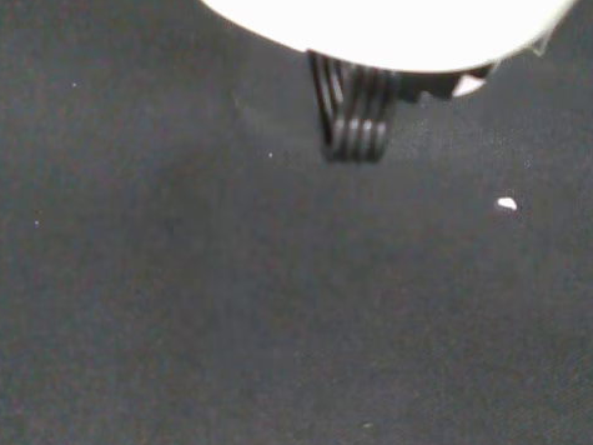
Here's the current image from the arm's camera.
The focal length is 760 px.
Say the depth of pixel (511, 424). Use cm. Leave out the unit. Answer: 15.8
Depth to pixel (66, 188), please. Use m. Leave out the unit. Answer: 0.183
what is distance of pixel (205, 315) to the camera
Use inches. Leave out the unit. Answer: 6.8
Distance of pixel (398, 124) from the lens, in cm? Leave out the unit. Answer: 17.8
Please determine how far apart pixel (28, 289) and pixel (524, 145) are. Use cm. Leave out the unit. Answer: 11.8
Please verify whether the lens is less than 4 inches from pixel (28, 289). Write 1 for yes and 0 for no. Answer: 0
